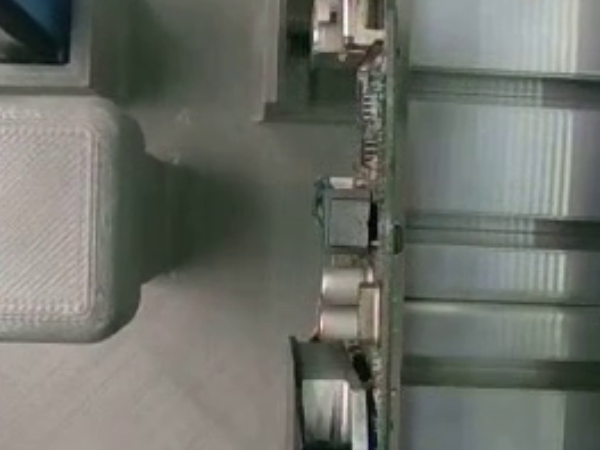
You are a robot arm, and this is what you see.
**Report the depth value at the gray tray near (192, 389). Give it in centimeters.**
roughly 24.5 cm

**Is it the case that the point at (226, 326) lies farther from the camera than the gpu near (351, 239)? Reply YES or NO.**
YES

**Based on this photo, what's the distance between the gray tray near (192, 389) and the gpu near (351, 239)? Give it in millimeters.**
roughly 107 mm

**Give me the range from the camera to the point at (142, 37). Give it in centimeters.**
roughly 24.3 cm

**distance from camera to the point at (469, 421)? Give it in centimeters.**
roughly 25.3 cm

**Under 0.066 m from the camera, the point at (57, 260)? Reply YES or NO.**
NO

